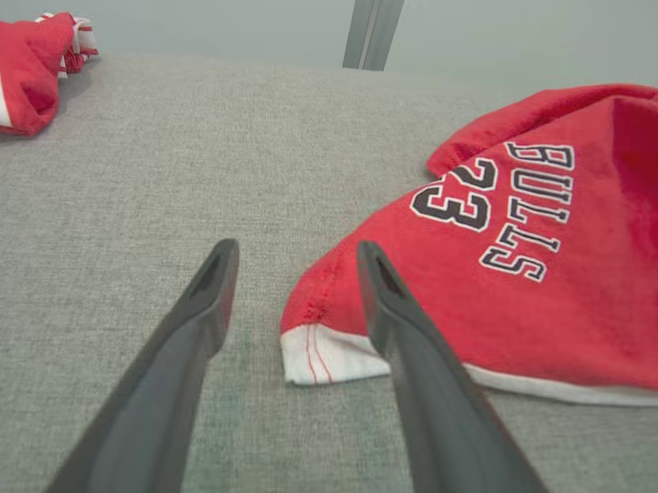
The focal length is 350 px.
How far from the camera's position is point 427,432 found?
0.065 meters

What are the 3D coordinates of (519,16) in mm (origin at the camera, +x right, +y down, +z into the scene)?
(325, -393, 605)

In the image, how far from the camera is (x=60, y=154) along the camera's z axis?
176 millimetres

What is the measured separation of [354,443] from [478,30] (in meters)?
0.708

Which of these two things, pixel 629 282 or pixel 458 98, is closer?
pixel 629 282

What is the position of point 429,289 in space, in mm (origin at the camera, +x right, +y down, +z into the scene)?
(38, 16, 139)

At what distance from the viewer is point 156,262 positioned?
0.145 meters

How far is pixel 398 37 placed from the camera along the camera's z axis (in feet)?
1.977

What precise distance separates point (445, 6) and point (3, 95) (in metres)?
0.635

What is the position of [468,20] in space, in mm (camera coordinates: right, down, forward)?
(237, -385, 598)

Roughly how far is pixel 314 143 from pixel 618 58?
0.789m

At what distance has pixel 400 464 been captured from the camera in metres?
0.120

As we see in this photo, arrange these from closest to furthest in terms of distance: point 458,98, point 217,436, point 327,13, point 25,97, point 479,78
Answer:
1. point 217,436
2. point 25,97
3. point 458,98
4. point 327,13
5. point 479,78

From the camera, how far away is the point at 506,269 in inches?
5.66

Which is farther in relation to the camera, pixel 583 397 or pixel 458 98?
pixel 458 98

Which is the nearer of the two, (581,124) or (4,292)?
(4,292)

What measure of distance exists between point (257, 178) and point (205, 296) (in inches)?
4.72

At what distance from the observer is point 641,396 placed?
15.0 cm

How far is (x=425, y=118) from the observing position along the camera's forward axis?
273 millimetres

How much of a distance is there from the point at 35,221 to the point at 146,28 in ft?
1.777

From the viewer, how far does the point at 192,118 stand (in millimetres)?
220

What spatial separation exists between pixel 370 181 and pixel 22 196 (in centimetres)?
18.4

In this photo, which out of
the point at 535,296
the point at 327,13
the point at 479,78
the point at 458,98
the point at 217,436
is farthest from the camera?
the point at 479,78
